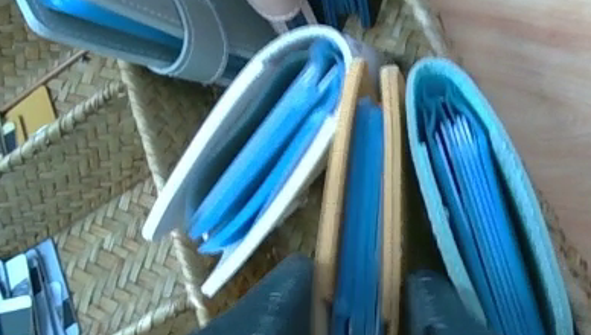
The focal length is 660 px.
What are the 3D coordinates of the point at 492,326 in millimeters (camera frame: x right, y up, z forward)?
(42, -34, 134)

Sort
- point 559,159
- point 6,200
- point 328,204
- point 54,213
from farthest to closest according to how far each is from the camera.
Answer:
1. point 54,213
2. point 6,200
3. point 559,159
4. point 328,204

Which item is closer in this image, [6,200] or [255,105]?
[255,105]

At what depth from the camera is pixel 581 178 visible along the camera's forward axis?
21.6 cm

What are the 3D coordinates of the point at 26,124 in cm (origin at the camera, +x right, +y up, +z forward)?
(-13.4, 2.1, 35.1)

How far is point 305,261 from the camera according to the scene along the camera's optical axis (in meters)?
0.140

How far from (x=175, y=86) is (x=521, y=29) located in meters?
0.132

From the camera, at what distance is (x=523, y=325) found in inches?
5.19

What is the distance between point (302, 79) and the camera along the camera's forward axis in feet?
0.529

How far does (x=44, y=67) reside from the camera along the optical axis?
1.147 feet

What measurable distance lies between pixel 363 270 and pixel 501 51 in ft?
0.473

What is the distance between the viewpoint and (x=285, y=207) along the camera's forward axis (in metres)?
0.160

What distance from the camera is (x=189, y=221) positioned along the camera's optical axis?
0.178 metres

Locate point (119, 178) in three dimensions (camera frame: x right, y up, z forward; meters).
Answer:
(-0.076, -0.005, 0.300)

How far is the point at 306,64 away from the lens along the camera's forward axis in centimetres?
16.2

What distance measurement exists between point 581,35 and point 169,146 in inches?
5.99

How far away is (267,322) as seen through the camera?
10.4 cm

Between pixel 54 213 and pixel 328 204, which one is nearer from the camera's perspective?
pixel 328 204

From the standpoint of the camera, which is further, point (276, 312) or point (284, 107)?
point (284, 107)

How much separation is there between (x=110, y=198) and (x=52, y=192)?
0.028m

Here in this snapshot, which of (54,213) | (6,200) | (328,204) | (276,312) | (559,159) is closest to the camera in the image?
(276,312)

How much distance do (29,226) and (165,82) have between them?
0.356 feet
